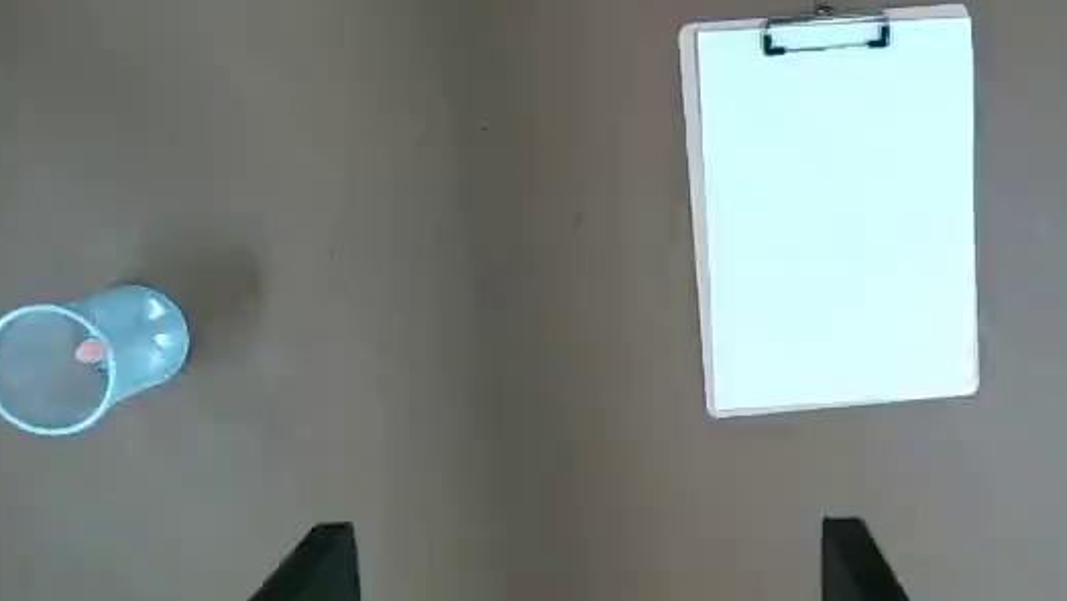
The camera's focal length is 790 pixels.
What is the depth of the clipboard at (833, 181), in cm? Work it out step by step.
Actual span ≈ 31.3 cm
Edges: (823, 6), (848, 405)
Apparent span = √((848 - 823)² + (405 - 6)²) = 400 px
Distance from the camera = focal length · actual span / apparent span = 790 · 31.3 / 400 = 61.8 cm
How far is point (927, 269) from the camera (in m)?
0.623
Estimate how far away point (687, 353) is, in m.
0.628
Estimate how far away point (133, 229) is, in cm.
60.6
